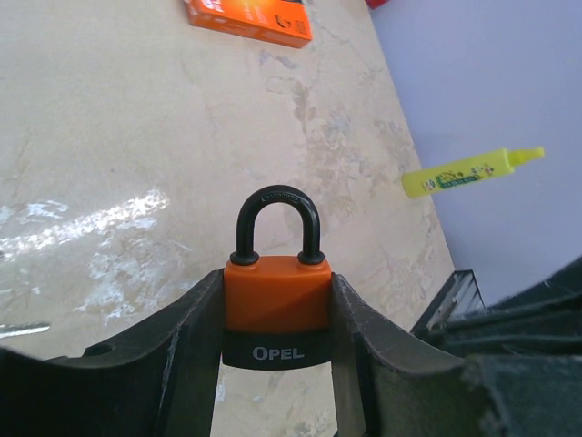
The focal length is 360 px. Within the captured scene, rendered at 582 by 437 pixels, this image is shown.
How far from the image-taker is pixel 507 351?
19.5 cm

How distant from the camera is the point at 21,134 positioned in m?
0.25

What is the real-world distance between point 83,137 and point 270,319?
0.789 ft

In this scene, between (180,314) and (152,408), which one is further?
(180,314)

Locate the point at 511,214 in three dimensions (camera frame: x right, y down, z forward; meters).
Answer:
(0.407, -0.013, 0.667)

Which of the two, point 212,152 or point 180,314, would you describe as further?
point 212,152

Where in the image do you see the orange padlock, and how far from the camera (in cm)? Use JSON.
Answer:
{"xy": [275, 293], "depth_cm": 13.3}

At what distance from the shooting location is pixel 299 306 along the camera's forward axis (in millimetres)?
135

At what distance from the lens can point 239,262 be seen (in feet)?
0.44

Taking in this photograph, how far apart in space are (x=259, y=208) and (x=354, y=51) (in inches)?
21.76

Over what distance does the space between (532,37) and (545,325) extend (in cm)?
56.4

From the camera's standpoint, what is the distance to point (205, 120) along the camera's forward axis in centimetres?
36.5

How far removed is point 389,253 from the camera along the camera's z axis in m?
0.56

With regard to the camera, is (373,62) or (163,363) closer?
(163,363)

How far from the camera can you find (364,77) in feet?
1.98

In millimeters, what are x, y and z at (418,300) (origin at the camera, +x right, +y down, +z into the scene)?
(208, 136, 604)

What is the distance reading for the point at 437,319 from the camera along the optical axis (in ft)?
2.08

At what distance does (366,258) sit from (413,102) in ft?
1.22
